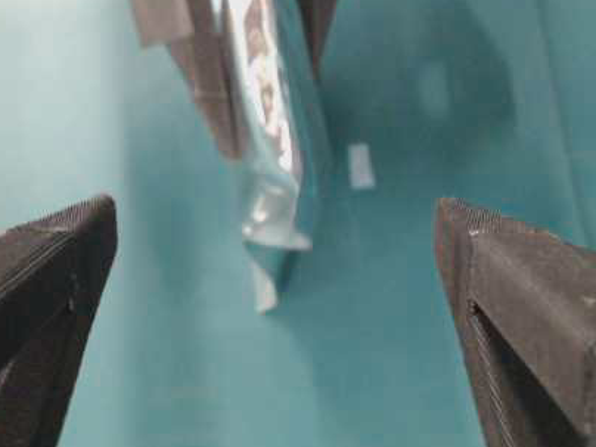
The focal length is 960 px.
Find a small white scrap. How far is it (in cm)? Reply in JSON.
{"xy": [362, 167], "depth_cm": 39.6}
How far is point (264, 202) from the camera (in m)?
0.292
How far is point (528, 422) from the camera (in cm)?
12.1
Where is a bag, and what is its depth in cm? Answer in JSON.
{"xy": [267, 115], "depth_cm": 26.4}
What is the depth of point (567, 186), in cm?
39.6
